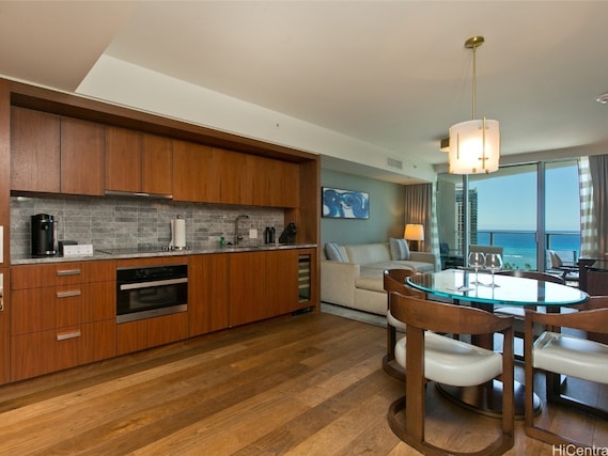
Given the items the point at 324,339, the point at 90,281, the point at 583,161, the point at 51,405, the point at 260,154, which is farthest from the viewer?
the point at 583,161

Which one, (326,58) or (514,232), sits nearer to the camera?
(326,58)

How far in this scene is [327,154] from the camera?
4816mm

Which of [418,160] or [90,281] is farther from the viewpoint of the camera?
[418,160]

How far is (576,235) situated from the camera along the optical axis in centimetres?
614

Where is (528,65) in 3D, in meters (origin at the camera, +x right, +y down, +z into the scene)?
(1.96, -1.42, 2.89)

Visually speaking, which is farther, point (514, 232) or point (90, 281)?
point (514, 232)

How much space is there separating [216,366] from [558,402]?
2536mm

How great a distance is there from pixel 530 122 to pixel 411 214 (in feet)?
12.3

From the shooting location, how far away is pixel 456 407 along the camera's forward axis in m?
2.22

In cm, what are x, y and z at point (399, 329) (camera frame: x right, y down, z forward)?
(111, 118, 383)

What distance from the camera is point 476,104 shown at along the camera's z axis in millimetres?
3791

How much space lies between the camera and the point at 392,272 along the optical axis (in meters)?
3.08

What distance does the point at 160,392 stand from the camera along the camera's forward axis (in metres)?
2.36

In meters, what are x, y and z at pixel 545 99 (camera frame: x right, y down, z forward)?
(2.70, -1.43, 3.70)

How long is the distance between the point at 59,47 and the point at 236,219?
8.78 feet

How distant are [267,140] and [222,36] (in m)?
1.57

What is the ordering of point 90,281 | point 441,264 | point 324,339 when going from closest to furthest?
point 90,281, point 324,339, point 441,264

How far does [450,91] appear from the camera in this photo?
11.3 feet

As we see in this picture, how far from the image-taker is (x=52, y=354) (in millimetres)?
2455

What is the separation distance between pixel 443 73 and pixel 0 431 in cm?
421

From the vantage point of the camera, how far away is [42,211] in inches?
113

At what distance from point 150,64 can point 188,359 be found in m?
2.68
